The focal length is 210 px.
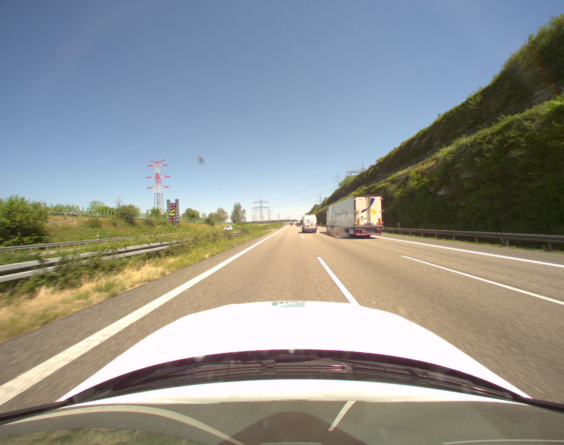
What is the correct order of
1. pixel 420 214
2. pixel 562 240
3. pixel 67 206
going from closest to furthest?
pixel 562 240 → pixel 420 214 → pixel 67 206

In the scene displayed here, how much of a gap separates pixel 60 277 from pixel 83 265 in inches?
21.0

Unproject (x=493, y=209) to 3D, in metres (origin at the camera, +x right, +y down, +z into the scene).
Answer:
(15.82, -0.89, 16.09)

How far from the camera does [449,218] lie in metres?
20.3

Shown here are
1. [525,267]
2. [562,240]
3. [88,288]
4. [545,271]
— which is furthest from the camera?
[562,240]

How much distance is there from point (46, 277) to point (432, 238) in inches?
854

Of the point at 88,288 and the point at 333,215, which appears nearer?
the point at 88,288

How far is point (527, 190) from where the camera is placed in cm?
1376

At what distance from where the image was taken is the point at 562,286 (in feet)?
15.6

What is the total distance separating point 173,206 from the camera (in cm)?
5070

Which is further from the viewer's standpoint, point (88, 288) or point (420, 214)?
point (420, 214)

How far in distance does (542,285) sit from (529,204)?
13.2 metres

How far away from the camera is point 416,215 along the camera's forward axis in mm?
24865

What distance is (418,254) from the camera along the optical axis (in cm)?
955

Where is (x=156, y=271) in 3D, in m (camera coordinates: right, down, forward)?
(-4.01, 1.55, 6.55)

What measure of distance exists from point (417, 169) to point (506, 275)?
25430 millimetres

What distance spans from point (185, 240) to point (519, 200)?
2074 centimetres

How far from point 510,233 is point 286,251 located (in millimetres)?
12526

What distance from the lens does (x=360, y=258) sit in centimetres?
874

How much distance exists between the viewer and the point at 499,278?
543 centimetres

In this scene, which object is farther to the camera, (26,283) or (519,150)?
(519,150)

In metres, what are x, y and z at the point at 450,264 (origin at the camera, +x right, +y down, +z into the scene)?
(5.70, 1.47, 7.33)

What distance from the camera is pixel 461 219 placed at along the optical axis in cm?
1891
